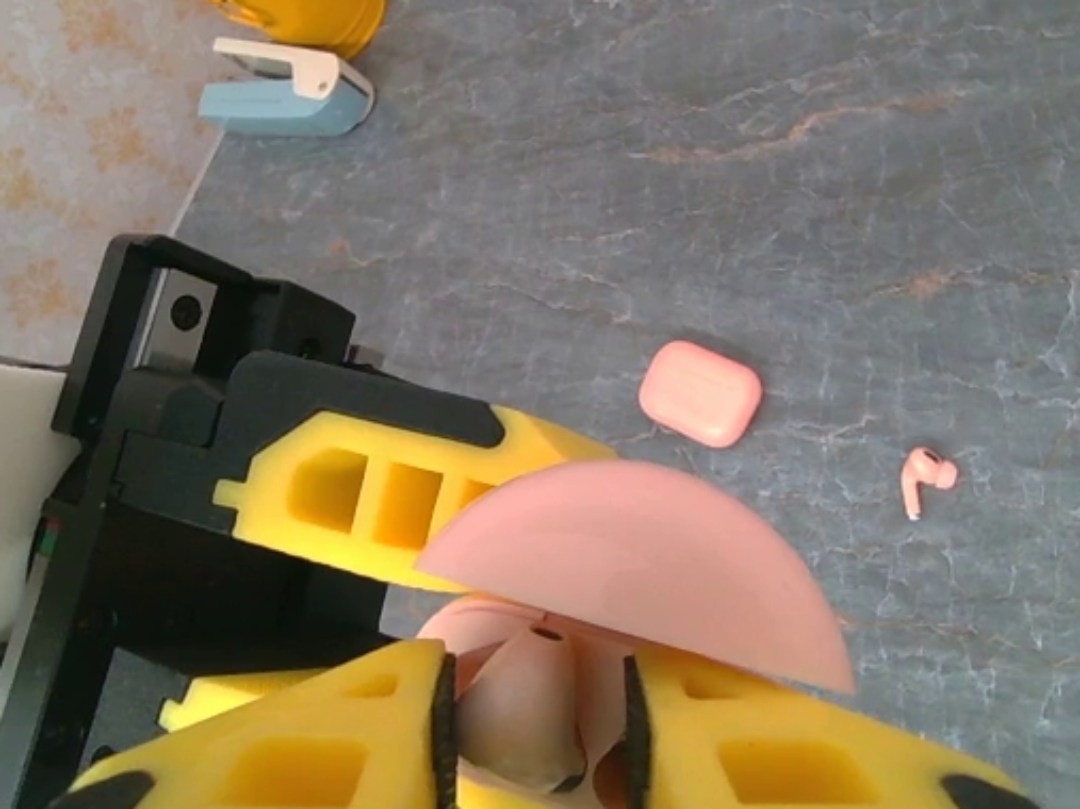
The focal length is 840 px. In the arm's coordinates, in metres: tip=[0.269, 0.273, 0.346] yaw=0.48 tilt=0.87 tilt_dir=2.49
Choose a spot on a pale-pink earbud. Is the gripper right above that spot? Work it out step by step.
Pale-pink earbud: pixel (531, 701)
Spot straight below the gripper: (546, 682)
Gap right in the image: about 0.001 m
Gap up in the image: about -0.002 m
Image right, in the arm's axes = (cos(yaw), sin(yaw)) = (cos(0.48), sin(0.48)) = (0.887, 0.462)
Image up, in the arm's axes = (-sin(yaw), cos(yaw)) = (-0.462, 0.887)
Move = gap right * image right + gap up * image up = 0.001 * (0.887, 0.462) + (-0.002) * (-0.462, 0.887) = (0.002, -0.001) m
New position = tip + move = (0.269, 0.273) + (0.002, -0.001) = (0.271, 0.272) m
Distance to move = sqrt(0.002^2 + (-0.001)^2) = 0.002 m
Lined up (within 0.02 m)? 0.002 < 0.02, so yes
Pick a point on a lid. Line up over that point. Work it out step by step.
Lid: pixel (631, 558)
Spot straight below the gripper: (546, 682)
Gap right in the image: about 0.014 m
Gap up in the image: about 0.012 m
Image right, in the arm's axes = (cos(yaw), sin(yaw)) = (cos(0.48), sin(0.48)) = (0.887, 0.462)
Image up, in the arm's axes = (-sin(yaw), cos(yaw)) = (-0.462, 0.887)
Move = gap right * image right + gap up * image up = 0.014 * (0.887, 0.462) + 0.012 * (-0.462, 0.887) = (0.007, 0.017) m
New position = tip + move = (0.269, 0.273) + (0.007, 0.017) = (0.276, 0.290) m
Distance to move = sqrt(0.007^2 + 0.017^2) = 0.018 m
Lined up before moving (within 0.02 m)? 0.018 < 0.02, so yes
